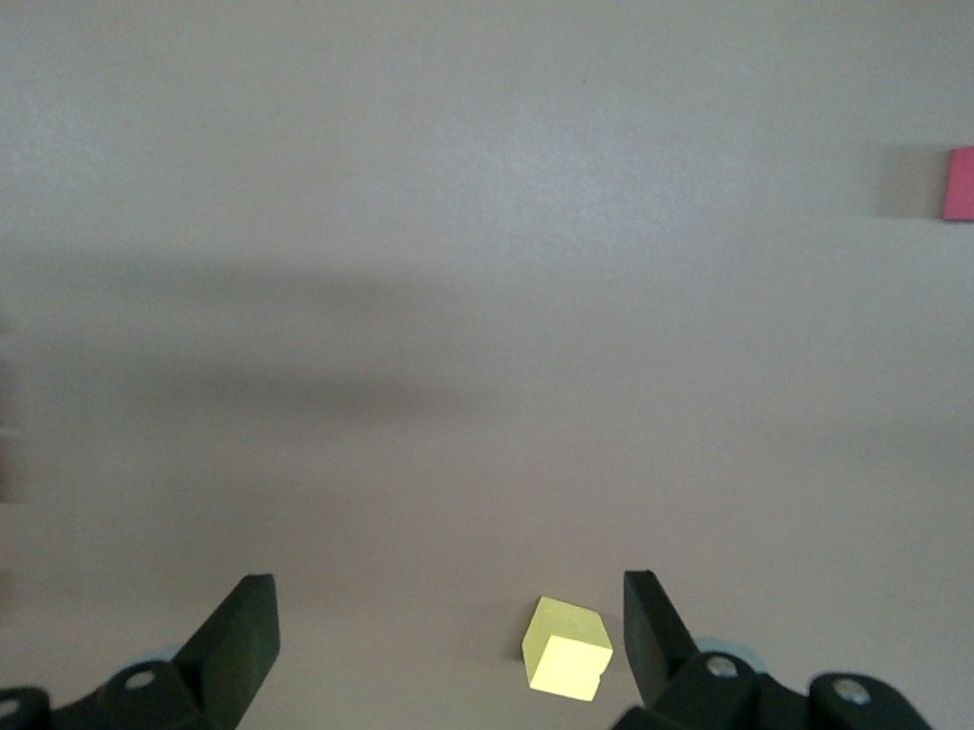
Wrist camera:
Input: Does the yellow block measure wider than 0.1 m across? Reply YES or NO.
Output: NO.
